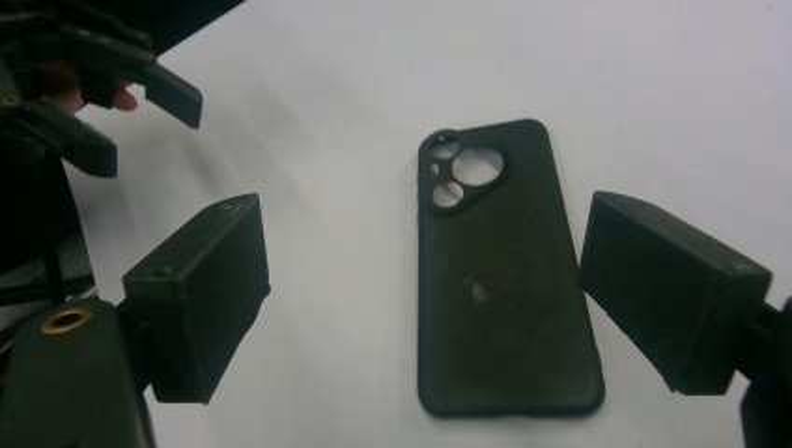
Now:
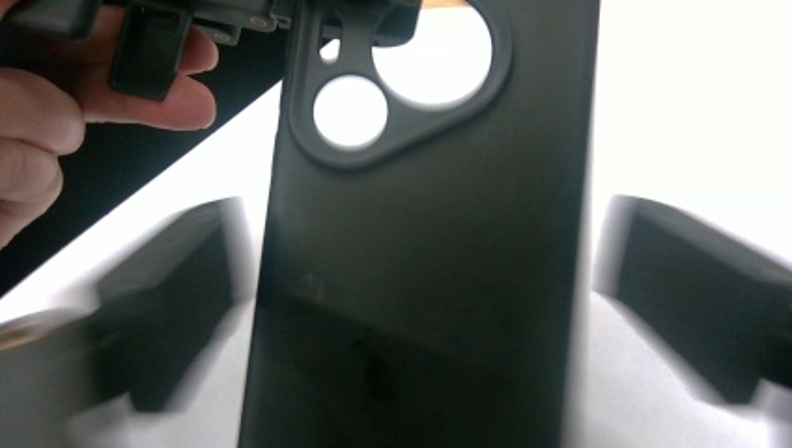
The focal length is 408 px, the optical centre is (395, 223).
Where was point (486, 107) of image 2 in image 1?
moved
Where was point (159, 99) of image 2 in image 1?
moved
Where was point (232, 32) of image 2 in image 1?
moved
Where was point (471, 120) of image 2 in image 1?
moved
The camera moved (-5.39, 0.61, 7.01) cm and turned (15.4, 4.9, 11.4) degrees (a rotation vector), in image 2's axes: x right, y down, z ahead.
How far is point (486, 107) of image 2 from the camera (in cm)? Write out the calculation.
In image 1: it moved, so can't triangulate
Depth by eye ~ 8.3 cm
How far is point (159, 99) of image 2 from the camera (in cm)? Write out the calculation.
In image 1: it moved, so can't triangulate
Depth by eye ~ 12.4 cm
